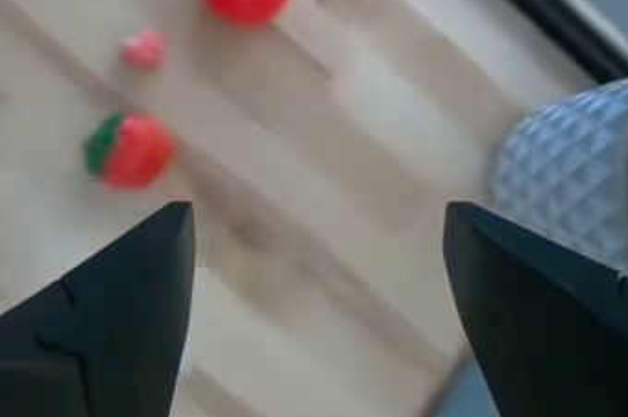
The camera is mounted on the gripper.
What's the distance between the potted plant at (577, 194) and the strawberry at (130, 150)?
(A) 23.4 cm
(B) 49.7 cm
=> A
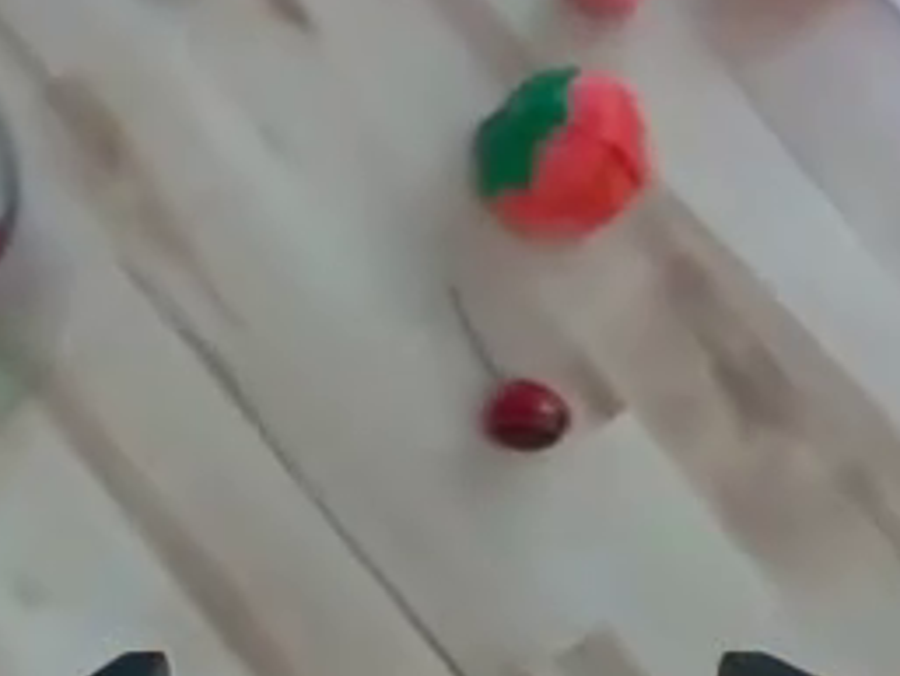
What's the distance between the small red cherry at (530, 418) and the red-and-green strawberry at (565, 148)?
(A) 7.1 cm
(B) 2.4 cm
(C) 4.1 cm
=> A
